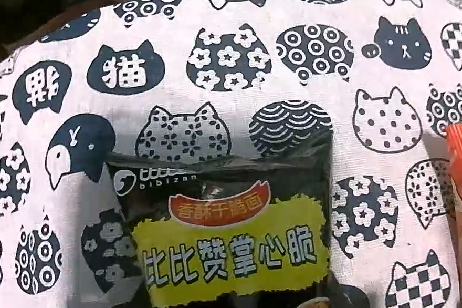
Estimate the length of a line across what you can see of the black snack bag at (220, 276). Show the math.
True span ≈ 5.8 cm
Edge pixels: (146, 285), (329, 265)
Span in pixels = √((329 - 146)² + (285 - 265)²) = 184 px
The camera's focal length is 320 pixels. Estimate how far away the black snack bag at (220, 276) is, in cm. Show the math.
Depth = focal length × true span / span in pixels = 320 × 5.8 / 184 = 10.1 cm
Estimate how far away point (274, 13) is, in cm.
15.1
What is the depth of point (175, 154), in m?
0.138
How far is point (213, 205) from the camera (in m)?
0.100
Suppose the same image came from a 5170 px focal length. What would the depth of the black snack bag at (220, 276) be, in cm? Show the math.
Depth = focal length × true span / span in pixels = 5170 × 5.8 / 184 = 163.0 cm
